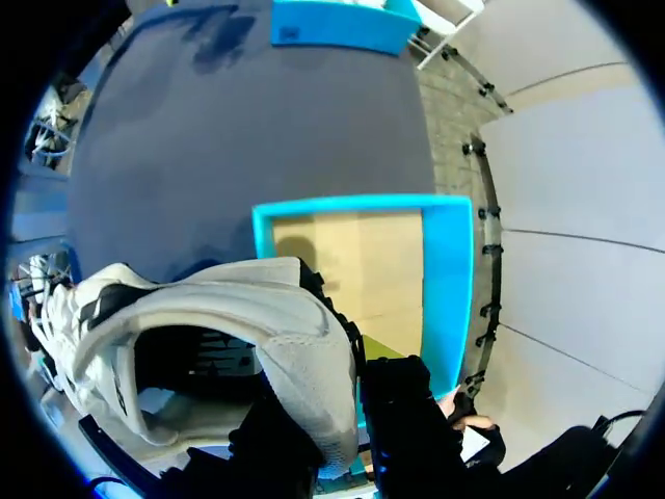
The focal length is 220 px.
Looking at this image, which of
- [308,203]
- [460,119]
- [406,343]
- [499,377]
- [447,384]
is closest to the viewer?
[308,203]

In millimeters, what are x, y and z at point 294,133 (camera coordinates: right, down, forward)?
(-94, -220, 343)

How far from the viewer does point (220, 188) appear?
1.061 feet

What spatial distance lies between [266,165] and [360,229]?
0.20 metres

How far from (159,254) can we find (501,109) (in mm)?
2667

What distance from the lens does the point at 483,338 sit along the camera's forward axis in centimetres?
164.1

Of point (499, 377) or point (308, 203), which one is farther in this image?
point (499, 377)

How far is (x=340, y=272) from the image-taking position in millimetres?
391

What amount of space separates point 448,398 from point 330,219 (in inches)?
38.56

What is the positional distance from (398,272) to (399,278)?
0.036ft

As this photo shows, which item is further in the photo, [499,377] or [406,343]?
[499,377]

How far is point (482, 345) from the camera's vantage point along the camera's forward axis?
1.66m

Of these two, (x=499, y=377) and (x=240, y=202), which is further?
(x=499, y=377)

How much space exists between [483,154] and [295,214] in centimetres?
171.4

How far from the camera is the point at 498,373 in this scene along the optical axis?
149.7 centimetres

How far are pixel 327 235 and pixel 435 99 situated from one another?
1578 millimetres

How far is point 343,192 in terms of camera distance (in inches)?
14.96

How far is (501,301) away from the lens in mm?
1487

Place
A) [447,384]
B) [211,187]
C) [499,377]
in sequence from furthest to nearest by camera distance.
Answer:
[499,377] → [447,384] → [211,187]

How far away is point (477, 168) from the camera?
4.542 ft

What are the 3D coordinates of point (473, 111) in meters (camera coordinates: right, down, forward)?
(1.068, -1.217, 1.323)

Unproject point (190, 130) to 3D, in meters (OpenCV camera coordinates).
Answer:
(-0.298, -0.239, 0.286)

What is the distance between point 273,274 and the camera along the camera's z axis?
0.11m
